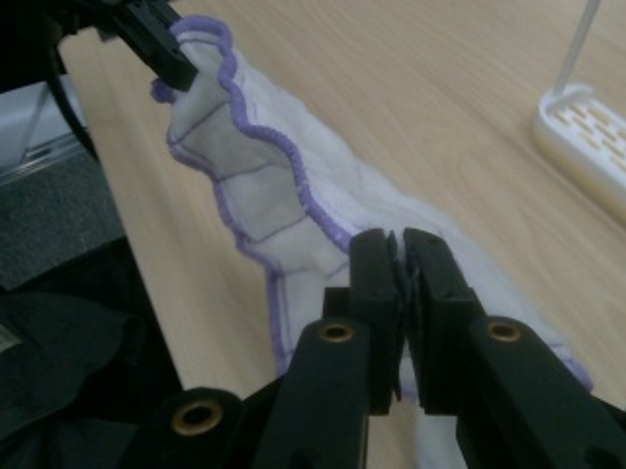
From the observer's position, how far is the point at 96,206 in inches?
47.87

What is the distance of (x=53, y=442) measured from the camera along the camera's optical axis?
12.08 inches

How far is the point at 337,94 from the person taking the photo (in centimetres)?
38.8

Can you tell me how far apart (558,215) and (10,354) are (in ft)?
1.377

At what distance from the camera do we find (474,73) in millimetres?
387

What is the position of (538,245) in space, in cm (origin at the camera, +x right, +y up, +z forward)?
(15.8, -0.8, 28.4)

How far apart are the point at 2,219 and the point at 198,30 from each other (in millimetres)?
1297

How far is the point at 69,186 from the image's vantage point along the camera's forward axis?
50.03 inches

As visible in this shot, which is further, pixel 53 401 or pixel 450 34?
pixel 450 34

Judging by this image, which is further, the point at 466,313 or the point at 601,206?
the point at 601,206

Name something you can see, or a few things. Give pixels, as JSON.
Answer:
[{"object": "cloth", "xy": [263, 213]}]

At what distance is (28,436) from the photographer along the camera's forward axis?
30.6cm

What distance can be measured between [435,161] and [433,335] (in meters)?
0.281

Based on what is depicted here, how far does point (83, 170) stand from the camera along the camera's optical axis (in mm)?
1295

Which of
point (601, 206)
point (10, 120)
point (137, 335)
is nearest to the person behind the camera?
point (601, 206)

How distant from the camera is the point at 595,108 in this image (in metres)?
0.329

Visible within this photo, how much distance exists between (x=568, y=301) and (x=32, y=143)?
4.895 ft

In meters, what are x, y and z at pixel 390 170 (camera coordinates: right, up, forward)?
(0.062, 0.050, 0.333)
